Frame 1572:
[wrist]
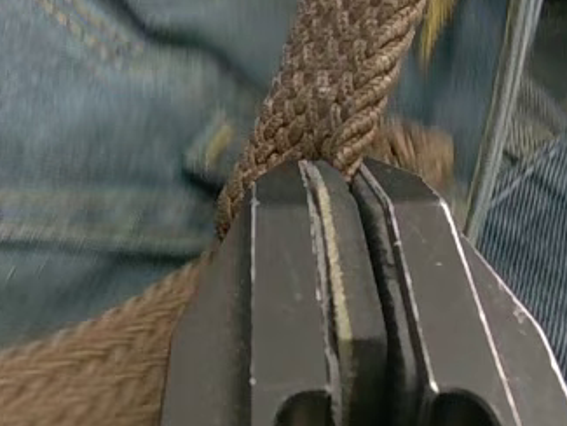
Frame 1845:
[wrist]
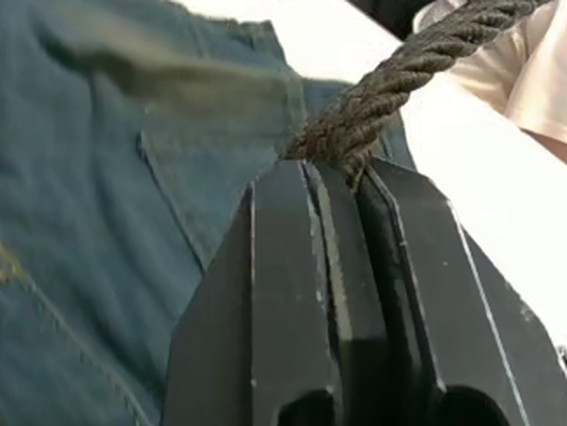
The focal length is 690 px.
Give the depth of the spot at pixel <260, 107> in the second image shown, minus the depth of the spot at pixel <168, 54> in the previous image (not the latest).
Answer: 23.5 centimeters
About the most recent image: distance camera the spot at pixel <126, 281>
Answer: Around 25.9 centimeters
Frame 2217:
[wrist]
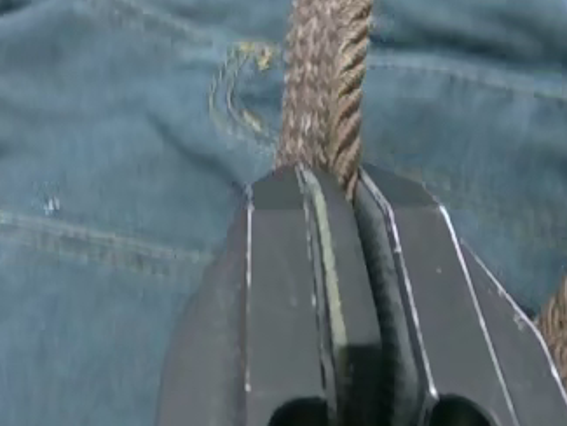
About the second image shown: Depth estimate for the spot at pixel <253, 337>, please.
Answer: Around 6.1 centimeters
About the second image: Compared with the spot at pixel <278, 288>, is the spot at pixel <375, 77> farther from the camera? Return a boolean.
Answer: True
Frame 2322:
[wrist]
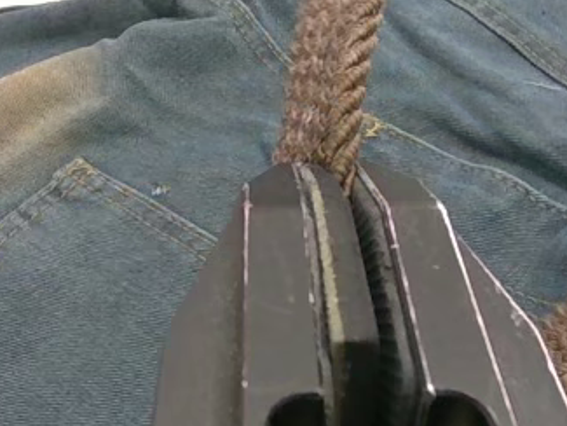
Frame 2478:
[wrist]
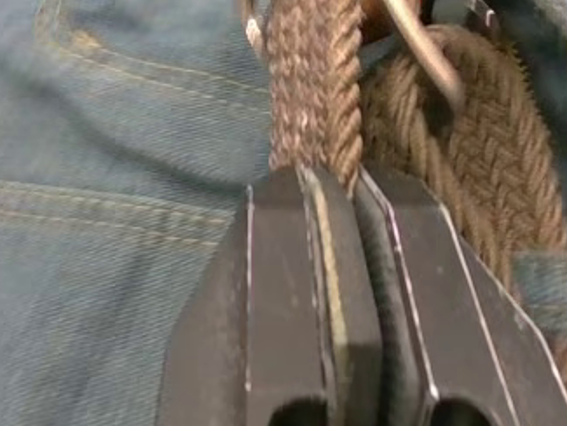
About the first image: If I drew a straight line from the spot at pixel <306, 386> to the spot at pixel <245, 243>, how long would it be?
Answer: Around 1.8 centimeters
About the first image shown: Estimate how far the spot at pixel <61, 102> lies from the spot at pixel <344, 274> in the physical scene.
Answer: Around 10.2 centimeters
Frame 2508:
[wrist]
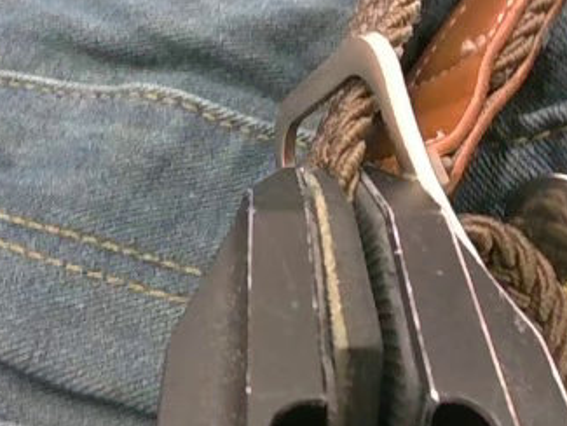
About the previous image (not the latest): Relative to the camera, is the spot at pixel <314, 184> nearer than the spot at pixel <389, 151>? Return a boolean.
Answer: True
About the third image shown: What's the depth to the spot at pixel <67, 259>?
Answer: Around 22.3 centimeters
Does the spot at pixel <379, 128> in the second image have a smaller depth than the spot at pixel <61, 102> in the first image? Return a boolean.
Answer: True
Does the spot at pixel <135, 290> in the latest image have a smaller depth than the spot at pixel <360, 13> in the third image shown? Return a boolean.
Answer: False
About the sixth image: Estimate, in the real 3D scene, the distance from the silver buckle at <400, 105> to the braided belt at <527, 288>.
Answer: Around 2.8 centimeters
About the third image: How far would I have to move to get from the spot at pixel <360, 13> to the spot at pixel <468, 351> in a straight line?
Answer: Around 5.4 centimeters
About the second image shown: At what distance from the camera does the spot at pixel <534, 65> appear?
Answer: Around 94.6 centimeters
